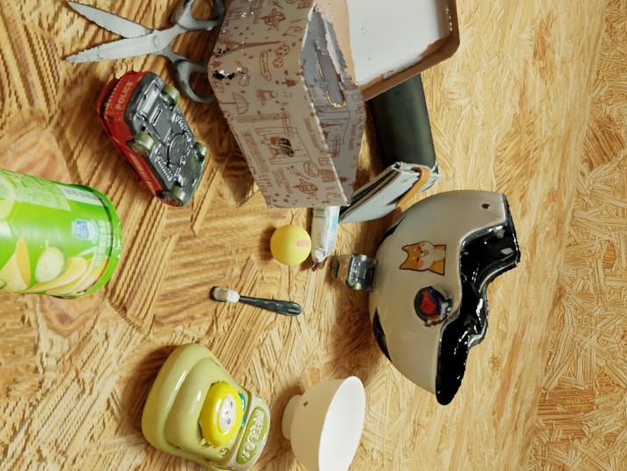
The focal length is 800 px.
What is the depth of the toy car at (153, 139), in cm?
56.6
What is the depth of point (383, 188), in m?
0.911
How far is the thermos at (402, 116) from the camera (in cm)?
94.1
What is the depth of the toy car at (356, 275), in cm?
95.5
